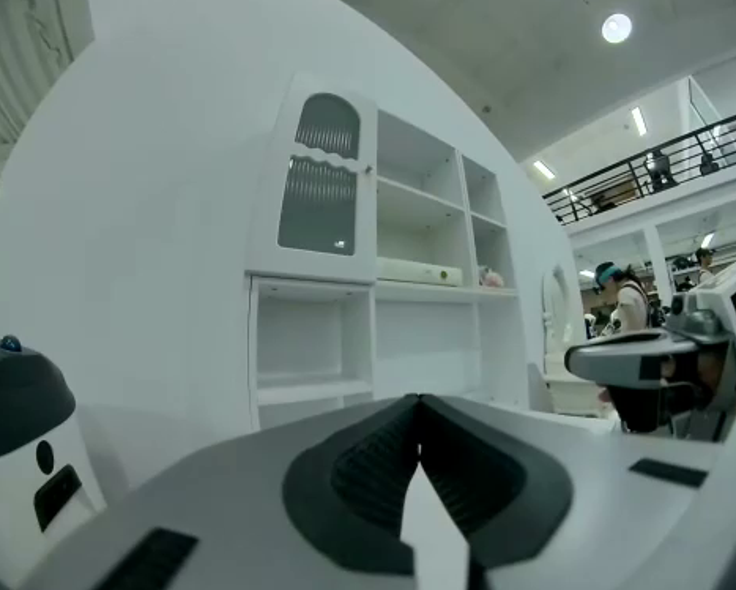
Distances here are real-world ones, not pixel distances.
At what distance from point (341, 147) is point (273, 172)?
0.662ft

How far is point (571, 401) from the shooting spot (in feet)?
3.425

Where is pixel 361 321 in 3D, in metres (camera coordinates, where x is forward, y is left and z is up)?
(0.608, 0.017, -0.066)

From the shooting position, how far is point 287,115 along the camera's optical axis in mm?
517

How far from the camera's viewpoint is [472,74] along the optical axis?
2.792m

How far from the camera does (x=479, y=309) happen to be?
1.037 metres

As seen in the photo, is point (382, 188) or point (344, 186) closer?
point (344, 186)

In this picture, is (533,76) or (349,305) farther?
(533,76)

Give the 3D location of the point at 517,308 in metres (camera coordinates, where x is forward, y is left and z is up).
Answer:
(0.861, -0.614, -0.064)

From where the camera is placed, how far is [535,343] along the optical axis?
49.19 inches

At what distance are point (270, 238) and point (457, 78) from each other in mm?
4592

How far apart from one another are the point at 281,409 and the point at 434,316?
0.644 meters

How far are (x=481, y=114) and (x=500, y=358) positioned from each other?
15.360ft

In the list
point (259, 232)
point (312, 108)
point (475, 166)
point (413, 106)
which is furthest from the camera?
point (413, 106)

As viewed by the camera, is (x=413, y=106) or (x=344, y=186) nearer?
(x=344, y=186)

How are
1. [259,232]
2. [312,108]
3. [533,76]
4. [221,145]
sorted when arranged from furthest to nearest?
[533,76]
[221,145]
[312,108]
[259,232]

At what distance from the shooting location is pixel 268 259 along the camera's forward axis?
1.526 feet

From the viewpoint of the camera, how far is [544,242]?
1.561 meters

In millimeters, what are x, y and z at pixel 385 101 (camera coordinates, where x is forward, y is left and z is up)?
(967, -50, 952)

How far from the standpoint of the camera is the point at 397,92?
3.359 feet

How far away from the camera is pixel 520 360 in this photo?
2.760 feet

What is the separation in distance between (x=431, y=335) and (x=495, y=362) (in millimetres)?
344

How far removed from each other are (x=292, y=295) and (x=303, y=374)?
24.1 centimetres
